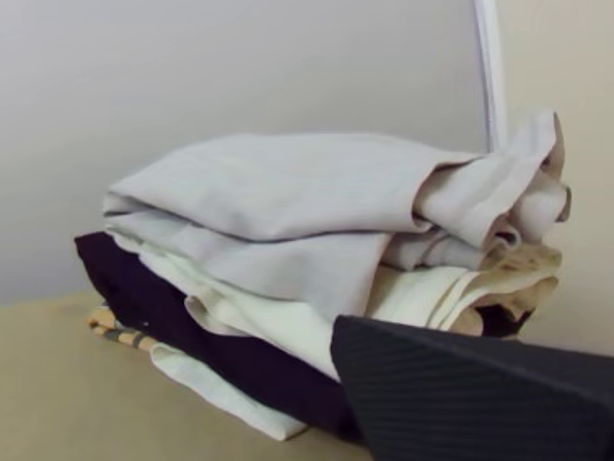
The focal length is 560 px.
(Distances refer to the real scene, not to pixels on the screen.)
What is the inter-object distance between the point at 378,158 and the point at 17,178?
0.441 metres

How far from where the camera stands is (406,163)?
10.74 inches

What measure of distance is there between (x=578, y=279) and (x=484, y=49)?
0.333 meters

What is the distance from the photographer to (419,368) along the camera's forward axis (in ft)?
0.268

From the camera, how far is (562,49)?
0.622 m

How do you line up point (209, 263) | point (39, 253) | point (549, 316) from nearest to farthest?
point (209, 263)
point (39, 253)
point (549, 316)

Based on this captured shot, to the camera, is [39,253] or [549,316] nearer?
[39,253]

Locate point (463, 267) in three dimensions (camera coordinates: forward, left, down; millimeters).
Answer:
(255, -74, 18)

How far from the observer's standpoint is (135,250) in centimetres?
41.8

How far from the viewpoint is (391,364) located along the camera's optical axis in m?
0.090

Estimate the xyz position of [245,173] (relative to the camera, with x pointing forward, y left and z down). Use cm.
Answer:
(37.1, 4.1, -3.8)

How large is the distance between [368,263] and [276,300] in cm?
7.3

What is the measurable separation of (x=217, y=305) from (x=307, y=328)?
0.267 feet

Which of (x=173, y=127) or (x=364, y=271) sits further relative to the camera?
(x=173, y=127)

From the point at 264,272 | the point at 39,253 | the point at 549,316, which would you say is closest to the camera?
the point at 264,272

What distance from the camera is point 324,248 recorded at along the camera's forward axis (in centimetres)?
27.8

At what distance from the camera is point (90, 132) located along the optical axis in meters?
0.577

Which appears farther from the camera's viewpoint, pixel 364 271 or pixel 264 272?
pixel 264 272

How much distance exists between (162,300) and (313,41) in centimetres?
39.9

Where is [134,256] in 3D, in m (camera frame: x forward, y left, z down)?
(0.417, 0.132, 0.021)

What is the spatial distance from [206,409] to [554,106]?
0.568 meters

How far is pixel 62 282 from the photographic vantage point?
607 mm

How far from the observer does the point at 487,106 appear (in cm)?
76.2
